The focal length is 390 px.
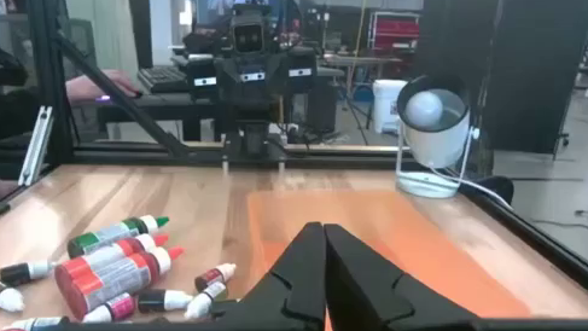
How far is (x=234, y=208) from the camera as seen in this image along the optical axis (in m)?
0.586

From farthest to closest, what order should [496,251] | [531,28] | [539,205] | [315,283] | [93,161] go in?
[531,28]
[539,205]
[93,161]
[496,251]
[315,283]

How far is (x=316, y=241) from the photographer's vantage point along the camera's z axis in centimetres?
9.2

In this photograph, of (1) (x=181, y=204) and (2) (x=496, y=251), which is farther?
(1) (x=181, y=204)

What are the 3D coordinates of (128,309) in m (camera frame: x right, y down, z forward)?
(-0.146, 0.128, 0.340)

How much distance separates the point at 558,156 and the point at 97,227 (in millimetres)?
4243

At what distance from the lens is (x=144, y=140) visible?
86.2 centimetres

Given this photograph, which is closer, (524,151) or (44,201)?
(44,201)

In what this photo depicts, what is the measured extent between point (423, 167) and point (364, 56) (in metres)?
3.513

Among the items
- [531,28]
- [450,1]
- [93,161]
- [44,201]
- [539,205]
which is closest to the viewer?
[44,201]

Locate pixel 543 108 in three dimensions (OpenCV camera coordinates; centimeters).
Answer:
(220.0, -50.4, 349.1)

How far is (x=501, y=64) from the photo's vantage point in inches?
132.65

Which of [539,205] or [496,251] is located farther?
[539,205]

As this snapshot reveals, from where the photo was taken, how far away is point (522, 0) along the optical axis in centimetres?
321.1

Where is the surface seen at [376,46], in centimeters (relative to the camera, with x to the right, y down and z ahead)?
(84.5, -122.7, 408.3)

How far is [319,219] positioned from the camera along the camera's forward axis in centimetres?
56.6

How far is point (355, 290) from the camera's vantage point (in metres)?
0.072

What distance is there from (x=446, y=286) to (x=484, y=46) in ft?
11.156

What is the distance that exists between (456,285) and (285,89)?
0.342m

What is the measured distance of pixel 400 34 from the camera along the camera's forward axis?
4.049 meters

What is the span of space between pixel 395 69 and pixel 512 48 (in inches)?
43.36

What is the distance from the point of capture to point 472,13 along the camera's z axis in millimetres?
3380

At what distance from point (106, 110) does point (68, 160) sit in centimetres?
28.1
